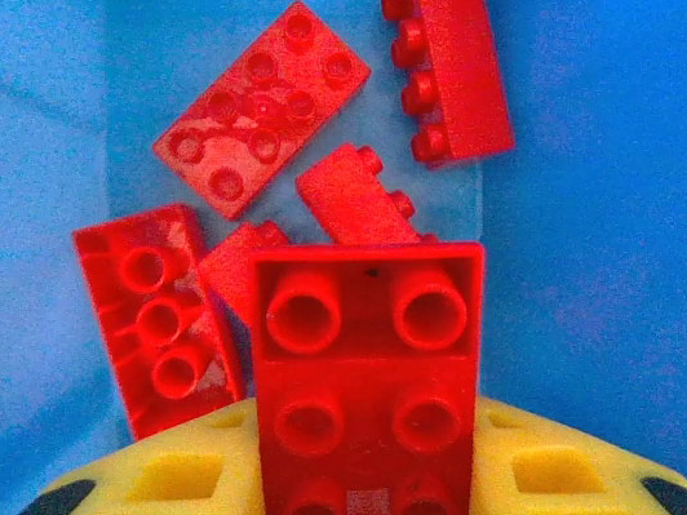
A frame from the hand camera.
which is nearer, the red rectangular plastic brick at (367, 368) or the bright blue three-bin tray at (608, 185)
the red rectangular plastic brick
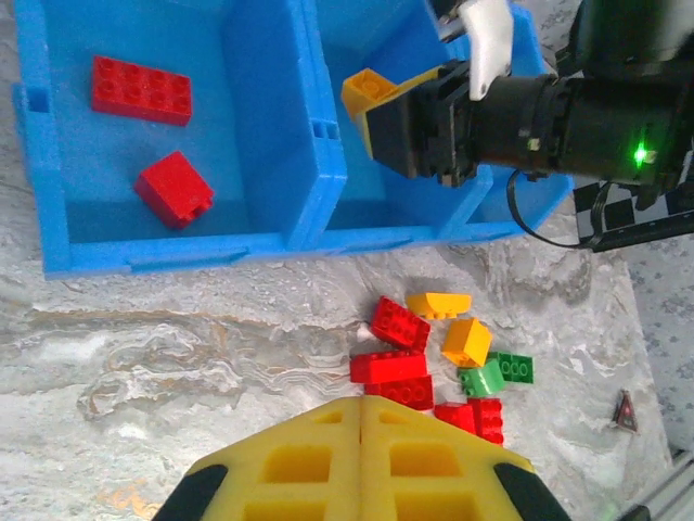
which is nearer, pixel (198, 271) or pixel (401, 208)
pixel (198, 271)
